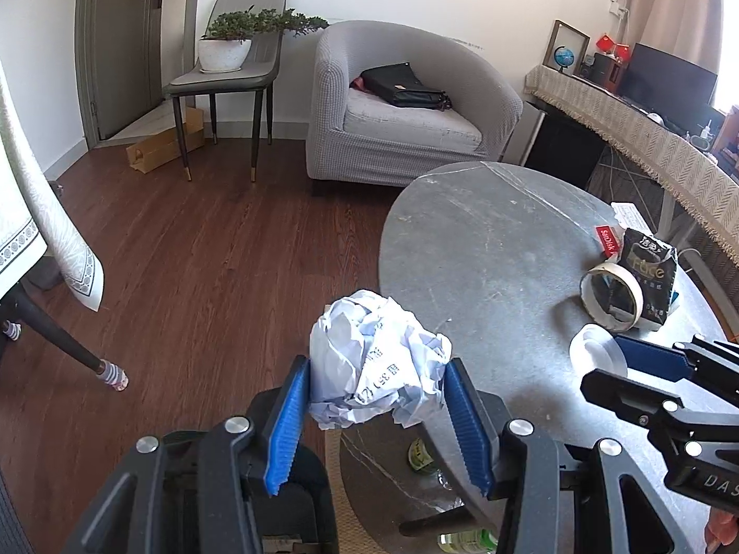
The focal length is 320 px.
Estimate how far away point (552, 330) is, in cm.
19.1
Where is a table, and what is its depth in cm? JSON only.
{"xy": [484, 249], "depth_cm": 23.8}
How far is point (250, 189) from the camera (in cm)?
115.3
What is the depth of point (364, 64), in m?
1.14
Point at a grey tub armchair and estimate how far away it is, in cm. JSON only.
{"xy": [405, 108], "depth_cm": 102.8}
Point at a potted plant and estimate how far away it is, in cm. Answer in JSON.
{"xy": [228, 42], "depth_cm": 84.1}
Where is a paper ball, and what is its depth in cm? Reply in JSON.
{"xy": [375, 354], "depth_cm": 10.4}
